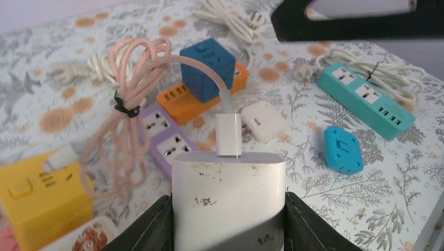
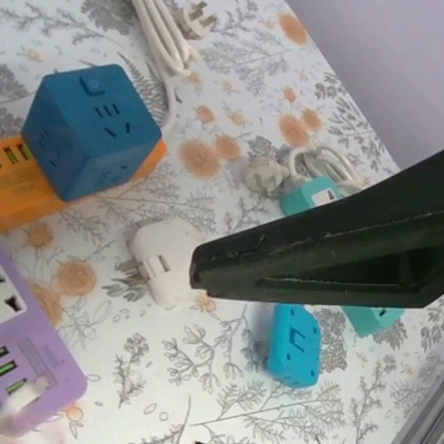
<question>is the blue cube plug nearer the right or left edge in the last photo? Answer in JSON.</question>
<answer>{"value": "left"}</answer>
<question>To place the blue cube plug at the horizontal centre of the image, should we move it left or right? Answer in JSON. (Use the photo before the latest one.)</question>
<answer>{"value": "left"}</answer>
